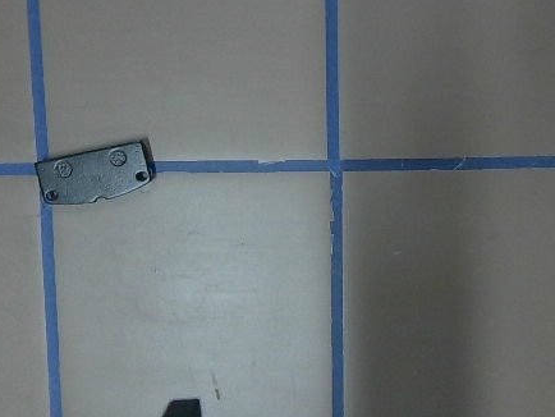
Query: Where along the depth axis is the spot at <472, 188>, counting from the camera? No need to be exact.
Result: roughly 48 cm
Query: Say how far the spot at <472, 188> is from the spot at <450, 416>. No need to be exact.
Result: roughly 20 cm
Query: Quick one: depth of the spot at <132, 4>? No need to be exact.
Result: roughly 48 cm
